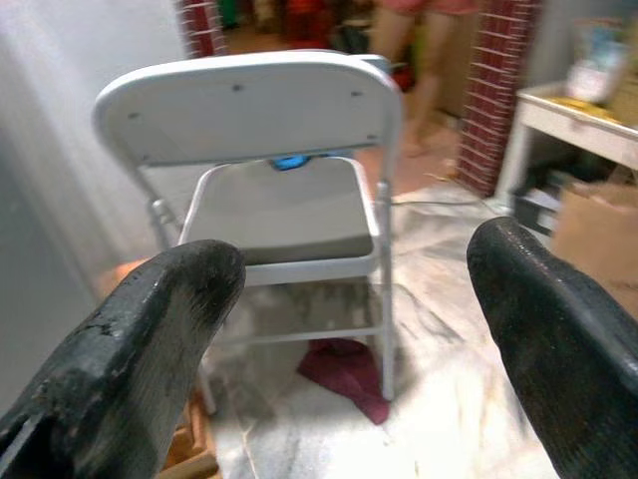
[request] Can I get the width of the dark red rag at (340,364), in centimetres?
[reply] Approx. 13.0 centimetres.
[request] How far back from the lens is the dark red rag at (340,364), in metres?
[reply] Approx. 0.972 metres.
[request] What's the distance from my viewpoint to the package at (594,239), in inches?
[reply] Approx. 35.8 inches.
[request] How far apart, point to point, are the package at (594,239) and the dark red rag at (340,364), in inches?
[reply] Approx. 25.4 inches.
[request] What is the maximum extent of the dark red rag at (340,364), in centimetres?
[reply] Approx. 21.6 centimetres.
